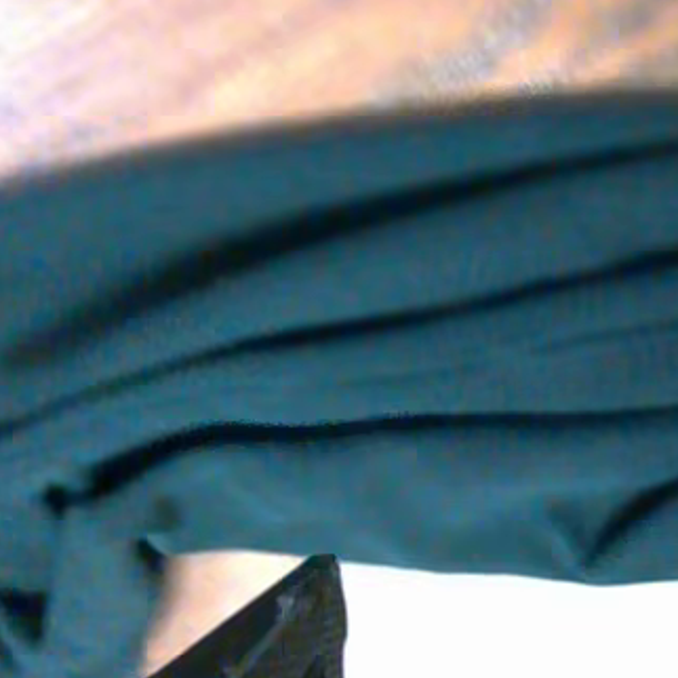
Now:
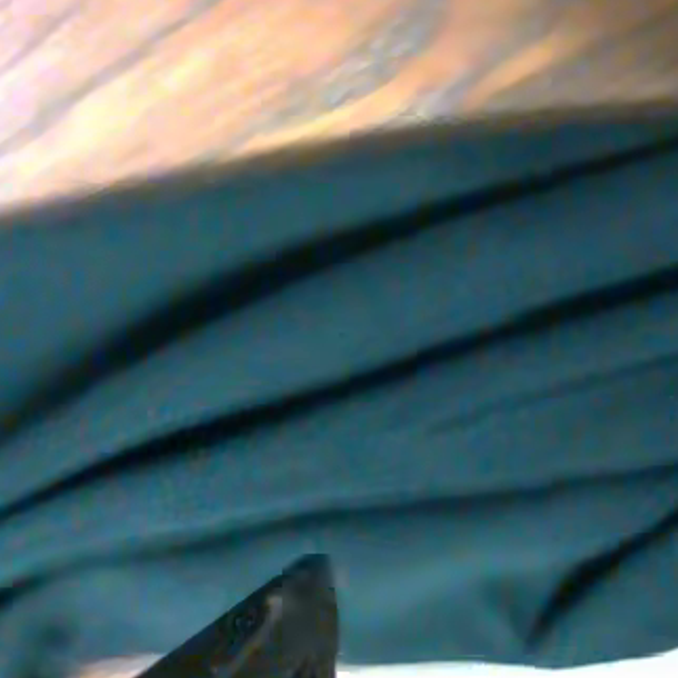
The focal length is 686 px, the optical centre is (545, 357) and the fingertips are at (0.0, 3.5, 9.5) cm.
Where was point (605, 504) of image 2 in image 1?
[677, 434]
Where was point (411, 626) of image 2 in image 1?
[481, 538]
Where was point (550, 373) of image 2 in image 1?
[646, 313]
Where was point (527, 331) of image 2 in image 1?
[628, 275]
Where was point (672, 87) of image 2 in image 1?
out of view
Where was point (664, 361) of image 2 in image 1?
out of view
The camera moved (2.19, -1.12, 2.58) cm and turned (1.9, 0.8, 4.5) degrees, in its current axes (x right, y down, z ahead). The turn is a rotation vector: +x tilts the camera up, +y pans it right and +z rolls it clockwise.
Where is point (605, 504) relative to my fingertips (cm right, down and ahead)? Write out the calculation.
Same point in image 1: (677, 434)
Lens distortion: small
Corrected for the turn = (677, 434) rotated by (-1.9, -0.8, -4.5) degrees = (674, 447)
Parallax in x = 674 - 605 = 69 px
Pixels from centre = 674 - 545 = 129 px
Depth = (focal length * move right - pixels from centre * move ahead) / parallax = (686 * 2.19 - 129 * 2.58) / 69 = (1502.34 - 332.82) / 69 = 1169.52 / 69 = 16.9 cm
Right of the camera = (x - centre x) * depth / focal length = (605 - 545) * 16.9 / 686 = 1.5 cm
Down from the camera = (y - centre y) * depth / focal length = (504 - 357) * 16.9 / 686 = 3.6 cm
Offset = (right, down, depth) - fingertips = (1.5, 3.6, 16.9) - (0.0, 3.5, 9.5) = (1.5, 0.1, 7.4) cm
Would closing now pinch that exact spot? no
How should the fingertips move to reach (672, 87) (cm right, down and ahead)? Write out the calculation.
Same point in image 1: out of view, so can't triangulate
Estimated depth ~ 14.9 cm
Right of the camera = (x - centre x) * depth / focal length = (672 - 545) * 14.9 / 686 = 2.8 cm
Down from the camera = (y - centre y) * depth / focal length = (87 - 357) * 14.9 / 686 = -5.9 cm
Offset = (right, down, depth) - fingertips = (2.8, -5.9, 14.9) - (0.0, 3.5, 9.5) = (2.8, -9.4, 5.4) cm
Would closing now pinch that exact spot? no
